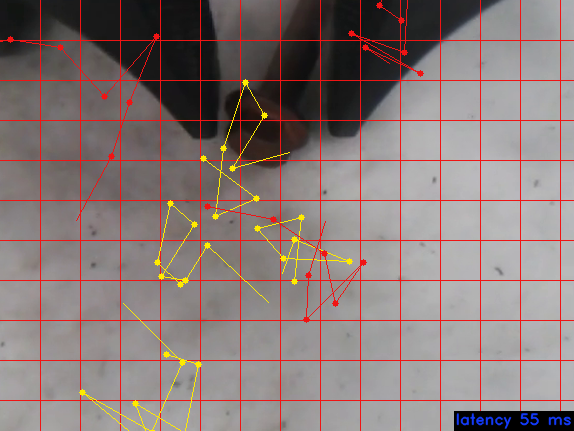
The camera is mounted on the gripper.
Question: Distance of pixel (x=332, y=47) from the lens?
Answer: About 10.8cm

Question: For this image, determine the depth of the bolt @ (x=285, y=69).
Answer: About 12.1cm

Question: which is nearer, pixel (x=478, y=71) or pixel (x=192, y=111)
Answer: Pixel (x=192, y=111)

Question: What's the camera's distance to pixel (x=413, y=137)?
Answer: About 12.4cm

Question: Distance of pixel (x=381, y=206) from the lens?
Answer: About 12.0cm

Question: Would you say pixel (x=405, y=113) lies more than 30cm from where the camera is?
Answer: No

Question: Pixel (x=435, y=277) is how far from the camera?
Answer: About 11.5cm

